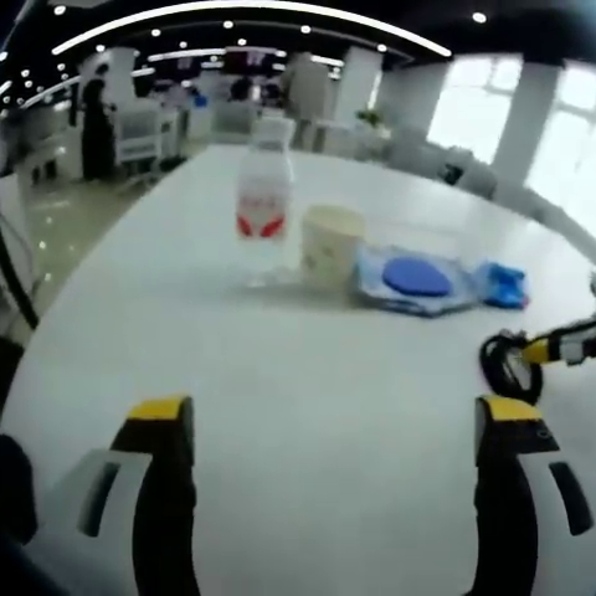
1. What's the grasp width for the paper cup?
55 millimetres
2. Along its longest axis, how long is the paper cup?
87 millimetres
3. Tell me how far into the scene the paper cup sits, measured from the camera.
246 millimetres
